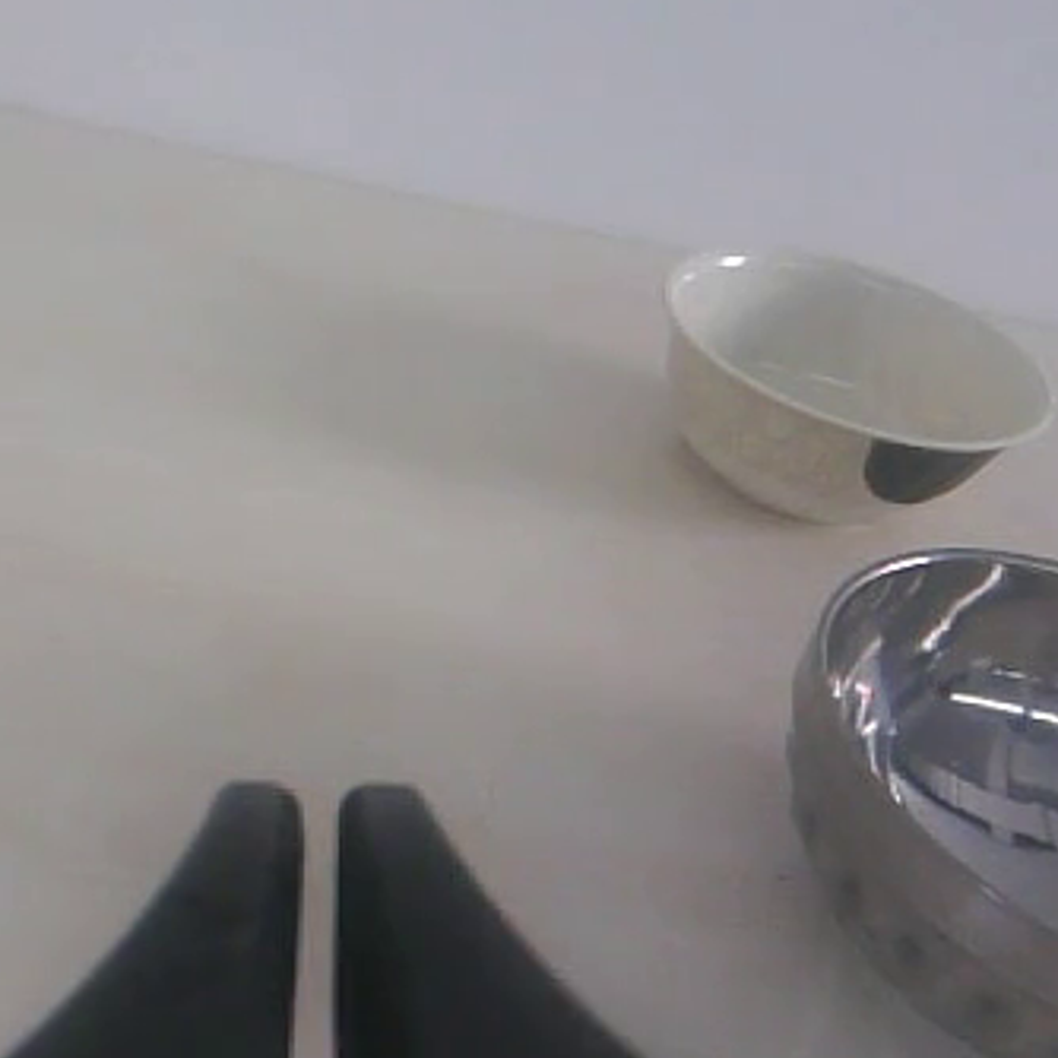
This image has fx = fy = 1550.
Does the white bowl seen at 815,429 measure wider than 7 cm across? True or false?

True.

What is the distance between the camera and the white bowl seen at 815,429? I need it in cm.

44.3

